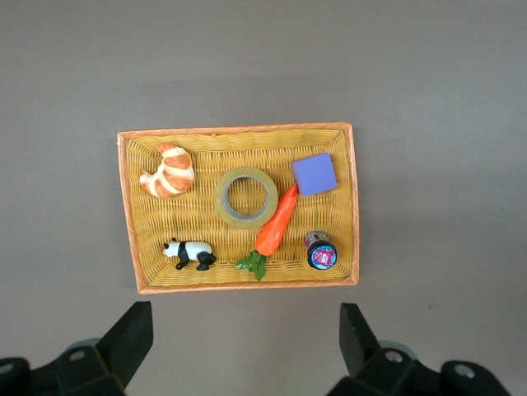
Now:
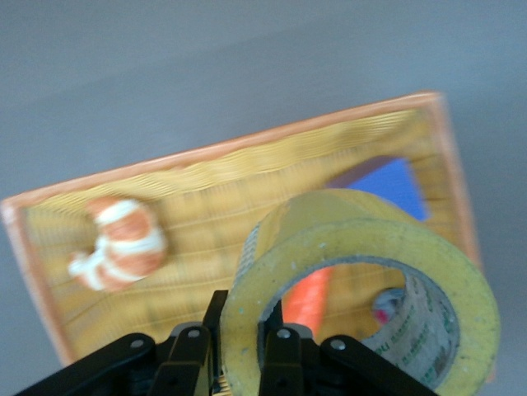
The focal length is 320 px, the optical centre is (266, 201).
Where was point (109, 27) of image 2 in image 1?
[190, 53]
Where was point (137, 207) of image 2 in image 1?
[185, 152]
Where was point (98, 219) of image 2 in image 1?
[164, 154]
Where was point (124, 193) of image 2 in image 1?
[179, 144]
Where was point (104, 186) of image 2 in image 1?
[172, 137]
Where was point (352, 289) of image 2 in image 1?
[295, 228]
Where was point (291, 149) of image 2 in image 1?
[274, 138]
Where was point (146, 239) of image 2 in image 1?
[187, 171]
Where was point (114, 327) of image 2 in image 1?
[153, 221]
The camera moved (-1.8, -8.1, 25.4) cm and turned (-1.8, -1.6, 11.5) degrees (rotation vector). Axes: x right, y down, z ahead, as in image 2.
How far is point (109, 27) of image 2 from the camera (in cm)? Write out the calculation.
Match in image 1: (190, 53)
Lens distortion: small
Without the rotation = (190, 53) rotated by (1.8, 1.6, -11.5) degrees = (169, 59)
Parallax in x = 169 - 109 = 60 px
Pixels from centre = 169 - 266 = -97 px
Depth = (focal length * move right - pixels from centre * move ahead) / parallax = (320 * (-1.8) - (-97) * 25.4) / 60 = (-576 - (-2463.8)) / 60 = 1887.8 / 60 = 31.5 cm
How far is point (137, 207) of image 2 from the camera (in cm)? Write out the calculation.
Match in image 1: (185, 152)
Lens distortion: small
Without the rotation = (185, 152) rotated by (1.8, 1.6, -11.5) degrees = (185, 158)
Parallax in y = 158 - 207 = -49 px
Pixels from centre = 158 - 201 = -43 px
Depth = (focal length * move down - pixels from centre * move ahead) / parallax = (320 * (-8.1) - (-43) * 25.4) / (-49) = (-2592 - (-1092.2)) / (-49) = -1499.8 / (-49) = 30.6 cm
